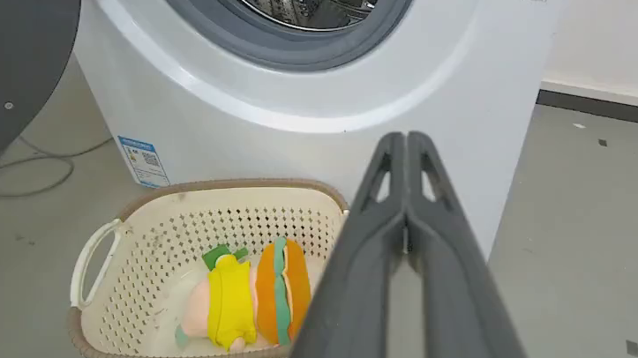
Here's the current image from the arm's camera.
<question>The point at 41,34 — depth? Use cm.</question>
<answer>50.5</answer>
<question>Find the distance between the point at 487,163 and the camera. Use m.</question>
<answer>0.484</answer>
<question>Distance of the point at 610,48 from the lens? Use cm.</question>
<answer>78.0</answer>
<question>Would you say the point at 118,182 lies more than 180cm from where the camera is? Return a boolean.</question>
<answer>False</answer>
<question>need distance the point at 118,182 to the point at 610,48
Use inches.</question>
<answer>39.7</answer>
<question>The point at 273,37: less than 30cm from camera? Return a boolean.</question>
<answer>False</answer>
